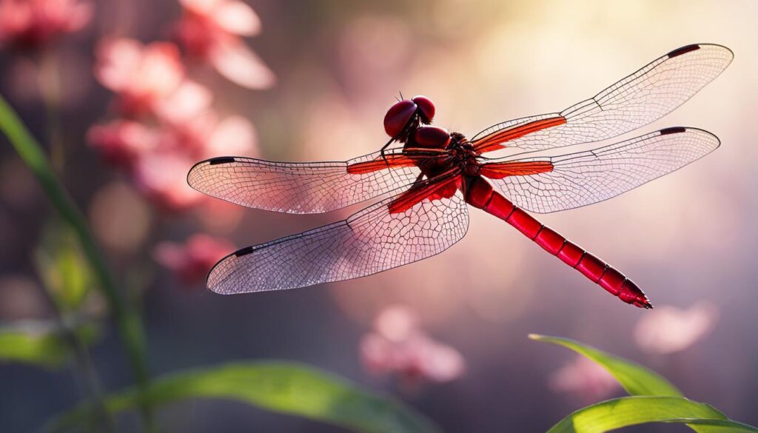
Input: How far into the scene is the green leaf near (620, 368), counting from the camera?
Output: 14.6 cm
